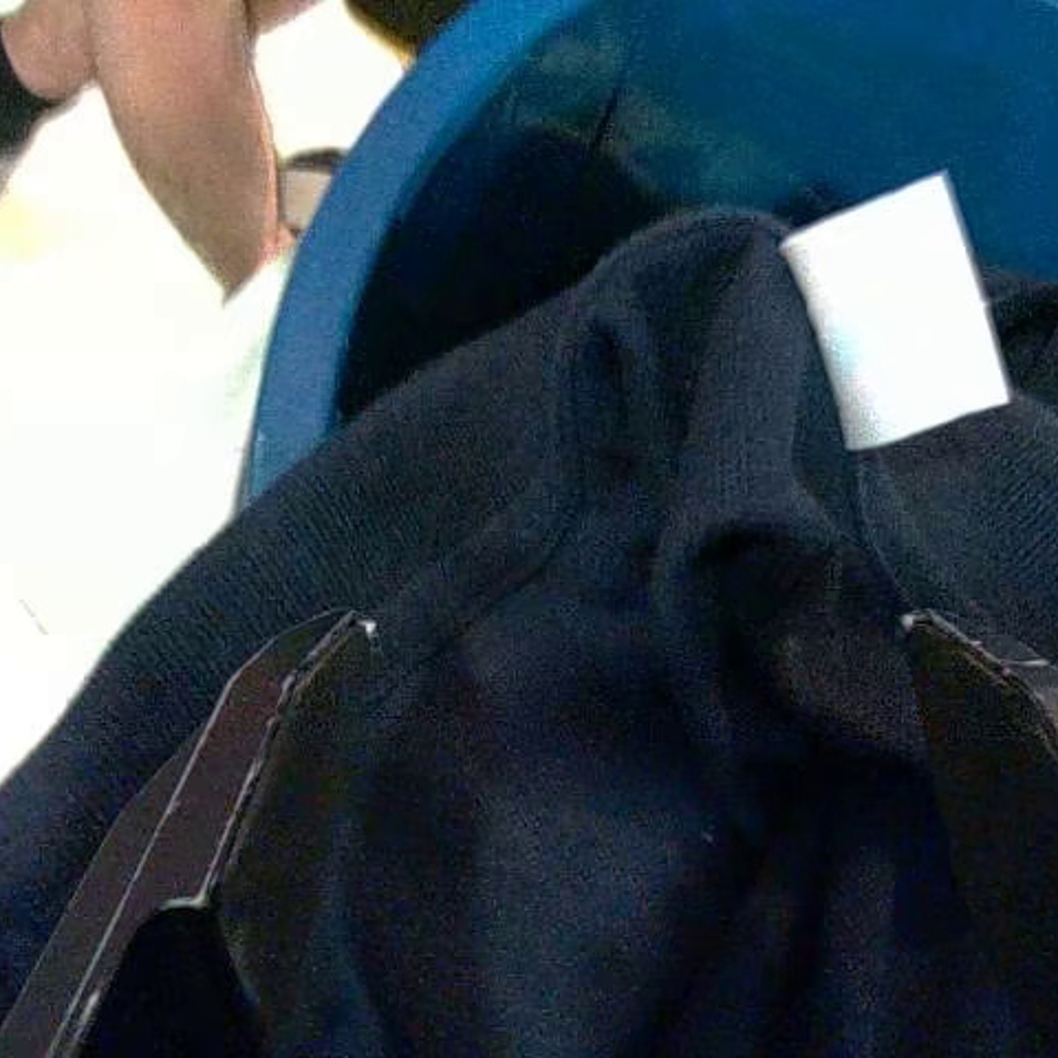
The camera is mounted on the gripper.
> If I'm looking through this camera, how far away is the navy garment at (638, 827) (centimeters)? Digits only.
12.9
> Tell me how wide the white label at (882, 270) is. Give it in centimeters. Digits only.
2.4
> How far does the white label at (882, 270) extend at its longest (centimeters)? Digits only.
3.5
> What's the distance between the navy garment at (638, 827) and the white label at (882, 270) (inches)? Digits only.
3.5
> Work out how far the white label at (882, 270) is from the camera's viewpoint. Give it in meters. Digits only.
0.134
